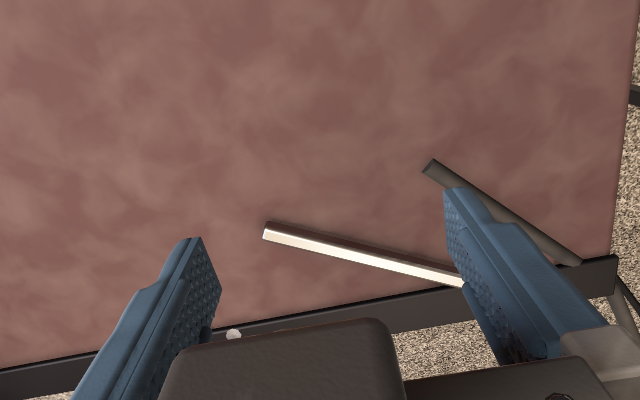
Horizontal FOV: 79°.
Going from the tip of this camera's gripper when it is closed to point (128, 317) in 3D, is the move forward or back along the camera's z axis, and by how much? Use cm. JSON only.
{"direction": "back", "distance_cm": 4.0}

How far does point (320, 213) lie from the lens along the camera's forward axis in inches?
14.18

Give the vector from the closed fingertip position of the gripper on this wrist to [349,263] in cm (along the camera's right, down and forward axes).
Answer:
(2.7, 4.6, 22.9)

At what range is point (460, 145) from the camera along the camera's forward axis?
1.087 ft

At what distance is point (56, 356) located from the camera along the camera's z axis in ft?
1.446

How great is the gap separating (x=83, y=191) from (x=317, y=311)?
24.9 centimetres

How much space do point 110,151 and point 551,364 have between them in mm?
349

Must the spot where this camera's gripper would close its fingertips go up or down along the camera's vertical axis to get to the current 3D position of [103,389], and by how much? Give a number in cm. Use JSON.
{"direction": "down", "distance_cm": 2.8}

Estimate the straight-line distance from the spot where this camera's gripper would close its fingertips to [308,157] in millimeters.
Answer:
186

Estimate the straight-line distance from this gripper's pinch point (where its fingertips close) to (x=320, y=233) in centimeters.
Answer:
21.3

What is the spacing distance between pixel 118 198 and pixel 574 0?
398 mm

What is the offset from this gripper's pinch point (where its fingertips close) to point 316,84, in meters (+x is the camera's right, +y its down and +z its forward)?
(-0.005, -0.108, 0.150)

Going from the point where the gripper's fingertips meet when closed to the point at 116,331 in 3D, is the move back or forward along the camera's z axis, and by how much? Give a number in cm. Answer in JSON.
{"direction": "back", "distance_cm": 4.5}

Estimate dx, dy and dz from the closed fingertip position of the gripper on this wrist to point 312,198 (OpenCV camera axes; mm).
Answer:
(-9, -19, 196)

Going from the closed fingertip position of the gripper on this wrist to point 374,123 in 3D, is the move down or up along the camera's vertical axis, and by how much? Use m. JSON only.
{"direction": "up", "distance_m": 0.080}

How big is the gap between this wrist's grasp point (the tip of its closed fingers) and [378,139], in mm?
190

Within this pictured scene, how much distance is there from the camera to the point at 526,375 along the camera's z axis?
0.212 feet

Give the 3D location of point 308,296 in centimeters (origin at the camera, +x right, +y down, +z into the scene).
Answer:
(-1.2, 10.0, 40.5)

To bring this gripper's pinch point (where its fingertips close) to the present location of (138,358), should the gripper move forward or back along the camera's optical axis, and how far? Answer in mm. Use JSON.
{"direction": "back", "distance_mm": 56}

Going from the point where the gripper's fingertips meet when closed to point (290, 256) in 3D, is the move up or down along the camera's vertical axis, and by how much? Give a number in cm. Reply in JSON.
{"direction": "down", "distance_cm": 3.8}
